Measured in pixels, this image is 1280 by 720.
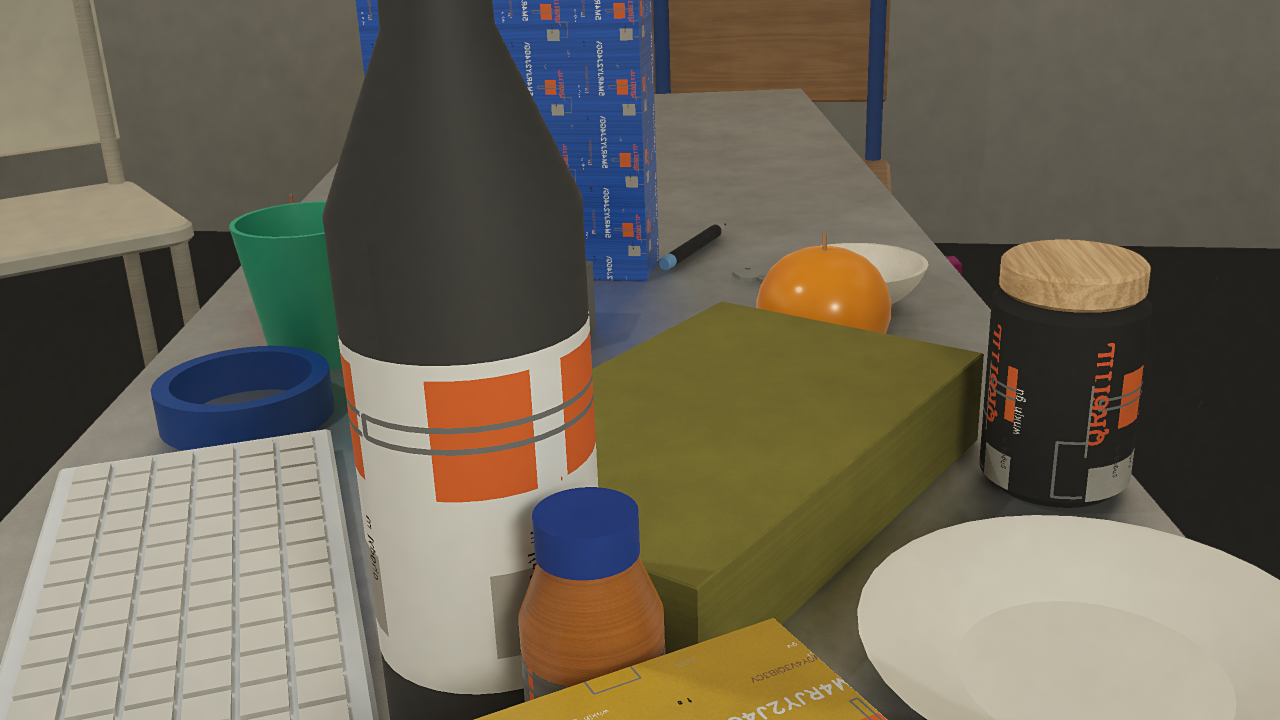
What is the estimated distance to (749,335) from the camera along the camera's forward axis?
25.14 inches

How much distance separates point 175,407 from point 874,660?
39.7 cm

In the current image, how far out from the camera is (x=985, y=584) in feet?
1.587

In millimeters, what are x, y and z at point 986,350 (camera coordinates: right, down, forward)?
(208, -6, 737)

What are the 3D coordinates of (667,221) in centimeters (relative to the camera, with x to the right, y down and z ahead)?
(2.3, -11.6, 103.0)

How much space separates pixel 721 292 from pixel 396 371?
1.733 feet

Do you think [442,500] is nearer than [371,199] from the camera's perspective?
No

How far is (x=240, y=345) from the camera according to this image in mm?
789

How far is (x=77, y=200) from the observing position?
213.1 cm

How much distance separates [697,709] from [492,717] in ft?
0.173

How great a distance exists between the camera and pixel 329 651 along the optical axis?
1.456 ft

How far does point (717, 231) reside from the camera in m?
0.971

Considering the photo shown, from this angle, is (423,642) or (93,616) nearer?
(423,642)

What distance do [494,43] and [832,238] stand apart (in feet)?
2.159

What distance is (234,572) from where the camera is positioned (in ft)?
1.649

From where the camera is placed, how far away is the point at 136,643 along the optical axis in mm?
453

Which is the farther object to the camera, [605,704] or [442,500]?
[442,500]
